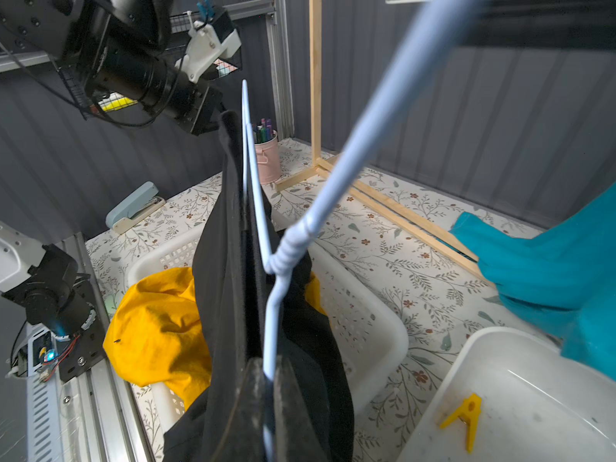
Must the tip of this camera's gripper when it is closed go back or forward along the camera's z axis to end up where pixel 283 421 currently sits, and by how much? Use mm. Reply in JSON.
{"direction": "back", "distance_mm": 29}

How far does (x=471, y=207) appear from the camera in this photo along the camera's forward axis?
615 millimetres

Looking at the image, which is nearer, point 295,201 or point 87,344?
point 87,344

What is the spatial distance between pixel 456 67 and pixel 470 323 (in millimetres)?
447

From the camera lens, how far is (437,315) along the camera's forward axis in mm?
437

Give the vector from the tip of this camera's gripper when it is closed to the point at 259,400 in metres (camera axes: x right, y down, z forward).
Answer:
(-0.001, -0.005, -0.023)

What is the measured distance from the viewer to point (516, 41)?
47.8cm

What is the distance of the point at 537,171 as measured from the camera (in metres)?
0.55

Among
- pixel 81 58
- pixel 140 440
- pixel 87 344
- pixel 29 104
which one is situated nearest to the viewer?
pixel 81 58

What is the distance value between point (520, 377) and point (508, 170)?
1.284 feet

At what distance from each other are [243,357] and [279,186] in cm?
59.1

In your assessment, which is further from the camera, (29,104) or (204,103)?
(29,104)

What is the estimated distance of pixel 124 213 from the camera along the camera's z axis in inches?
23.44

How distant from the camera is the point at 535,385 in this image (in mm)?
338

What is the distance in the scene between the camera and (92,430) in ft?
1.04

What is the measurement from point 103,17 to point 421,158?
66.7cm

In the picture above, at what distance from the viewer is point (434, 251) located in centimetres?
53.0

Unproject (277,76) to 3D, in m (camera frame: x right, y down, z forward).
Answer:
(-0.104, -0.474, 0.836)

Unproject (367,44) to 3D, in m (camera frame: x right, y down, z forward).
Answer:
(0.138, -0.415, 0.636)

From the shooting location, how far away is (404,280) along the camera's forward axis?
19.04 inches

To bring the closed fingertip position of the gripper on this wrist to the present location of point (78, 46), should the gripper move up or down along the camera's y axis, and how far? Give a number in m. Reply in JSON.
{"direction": "up", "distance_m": 0.216}

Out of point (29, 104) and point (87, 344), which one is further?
point (29, 104)

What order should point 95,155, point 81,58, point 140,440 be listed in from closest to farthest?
point 81,58, point 140,440, point 95,155

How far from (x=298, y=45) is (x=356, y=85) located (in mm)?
229

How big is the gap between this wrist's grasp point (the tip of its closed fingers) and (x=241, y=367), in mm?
32

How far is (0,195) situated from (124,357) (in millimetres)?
544

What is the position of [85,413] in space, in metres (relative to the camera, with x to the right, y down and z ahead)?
(-0.316, 0.242, 0.329)
